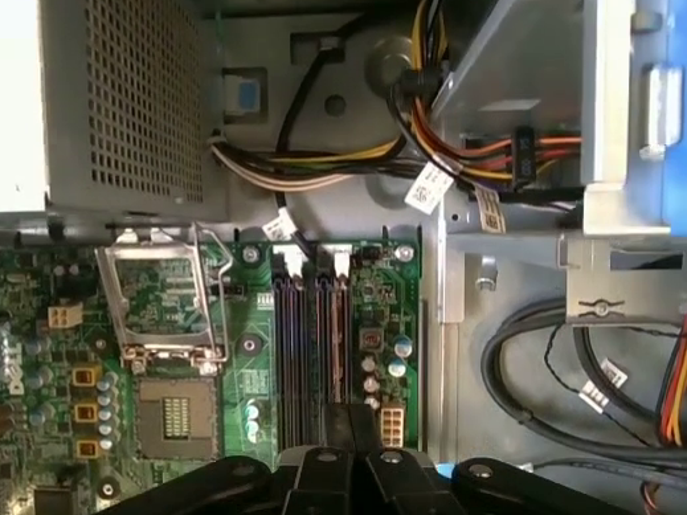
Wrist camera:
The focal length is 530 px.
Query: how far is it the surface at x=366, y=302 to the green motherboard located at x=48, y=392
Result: Approx. 0.166 m.
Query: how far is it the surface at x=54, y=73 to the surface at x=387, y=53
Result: Approx. 0.175 m.
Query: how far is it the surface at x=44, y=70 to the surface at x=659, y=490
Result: Approx. 0.299 m.
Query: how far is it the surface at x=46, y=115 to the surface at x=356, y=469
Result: Approx. 0.105 m.
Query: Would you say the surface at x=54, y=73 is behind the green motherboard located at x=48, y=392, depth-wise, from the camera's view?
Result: No.
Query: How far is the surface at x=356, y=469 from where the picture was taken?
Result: Approx. 0.126 m.
